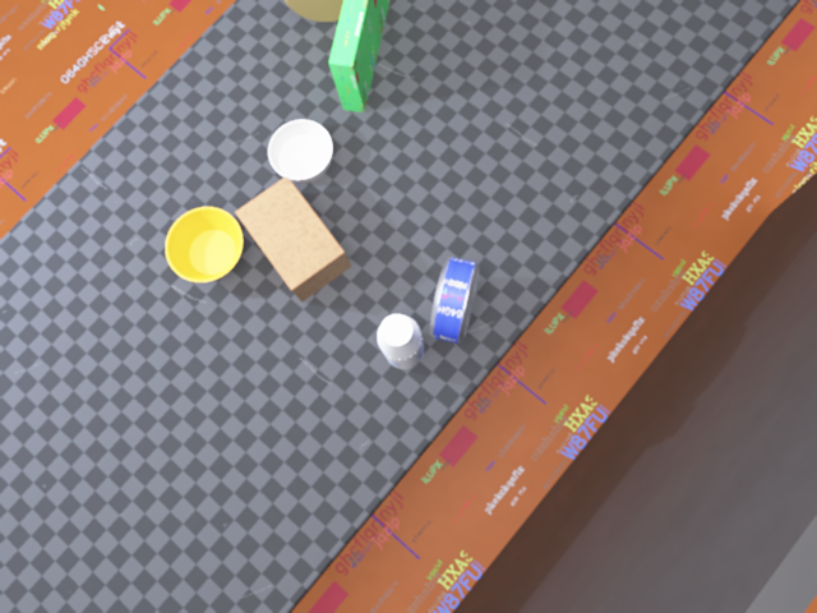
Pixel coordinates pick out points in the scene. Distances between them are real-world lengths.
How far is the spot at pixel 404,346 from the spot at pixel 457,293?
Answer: About 2.9 inches
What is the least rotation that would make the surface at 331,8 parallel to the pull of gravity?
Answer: About 0 degrees
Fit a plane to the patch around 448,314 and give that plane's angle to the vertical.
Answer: About 56 degrees
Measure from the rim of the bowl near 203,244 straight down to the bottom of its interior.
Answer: About 1.1 inches
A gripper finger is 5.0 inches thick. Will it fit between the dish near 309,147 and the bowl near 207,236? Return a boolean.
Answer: False
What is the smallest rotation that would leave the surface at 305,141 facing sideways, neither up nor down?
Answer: About 88 degrees
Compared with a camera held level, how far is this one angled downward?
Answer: About 76 degrees
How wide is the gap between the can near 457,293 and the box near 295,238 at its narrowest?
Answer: About 4.2 inches
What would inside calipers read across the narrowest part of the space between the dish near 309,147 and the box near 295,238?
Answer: About 0.3 inches
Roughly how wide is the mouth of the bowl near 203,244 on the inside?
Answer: About 3.2 inches
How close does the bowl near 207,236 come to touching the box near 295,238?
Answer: About 0.2 inches
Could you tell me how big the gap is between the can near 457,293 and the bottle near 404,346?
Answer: About 0.4 inches
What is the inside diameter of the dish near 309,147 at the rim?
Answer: About 2.7 inches
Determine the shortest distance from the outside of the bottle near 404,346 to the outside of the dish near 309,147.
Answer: About 7.8 inches
